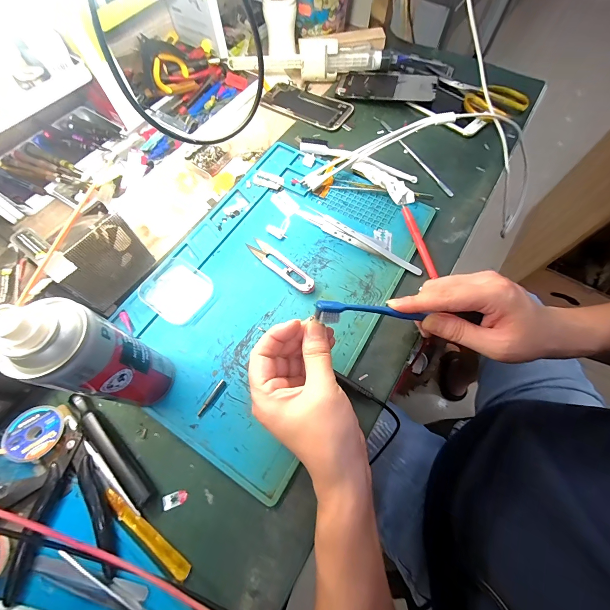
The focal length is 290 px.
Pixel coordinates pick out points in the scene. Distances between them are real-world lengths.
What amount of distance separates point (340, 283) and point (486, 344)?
15.5 cm

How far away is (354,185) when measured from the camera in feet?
1.28

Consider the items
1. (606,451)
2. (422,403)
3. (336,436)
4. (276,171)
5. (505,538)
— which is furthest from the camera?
(422,403)

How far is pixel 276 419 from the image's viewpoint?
21.3 centimetres

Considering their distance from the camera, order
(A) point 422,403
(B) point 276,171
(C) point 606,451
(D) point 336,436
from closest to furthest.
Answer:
1. (D) point 336,436
2. (C) point 606,451
3. (B) point 276,171
4. (A) point 422,403

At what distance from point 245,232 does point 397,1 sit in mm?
484

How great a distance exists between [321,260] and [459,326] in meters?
0.17

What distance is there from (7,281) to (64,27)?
0.31 m

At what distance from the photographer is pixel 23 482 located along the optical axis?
249 millimetres

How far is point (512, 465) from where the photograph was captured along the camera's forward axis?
0.893 ft

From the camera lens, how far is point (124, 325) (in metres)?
0.31

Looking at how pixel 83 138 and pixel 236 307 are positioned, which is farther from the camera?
pixel 83 138

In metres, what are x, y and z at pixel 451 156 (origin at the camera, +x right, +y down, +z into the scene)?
(0.213, -0.215, 0.419)

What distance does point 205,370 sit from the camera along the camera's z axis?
0.962 ft

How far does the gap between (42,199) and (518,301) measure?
0.54m

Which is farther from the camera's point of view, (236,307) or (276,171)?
(276,171)

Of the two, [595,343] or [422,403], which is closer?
[595,343]

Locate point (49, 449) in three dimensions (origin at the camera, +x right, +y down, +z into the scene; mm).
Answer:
(-224, 127, 254)

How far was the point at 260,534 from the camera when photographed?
238 mm

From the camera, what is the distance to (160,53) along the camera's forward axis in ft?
1.44

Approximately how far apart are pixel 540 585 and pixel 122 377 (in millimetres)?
306

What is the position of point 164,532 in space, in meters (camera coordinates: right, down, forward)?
(-0.117, 0.188, 0.240)

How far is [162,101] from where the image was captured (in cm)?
44.7
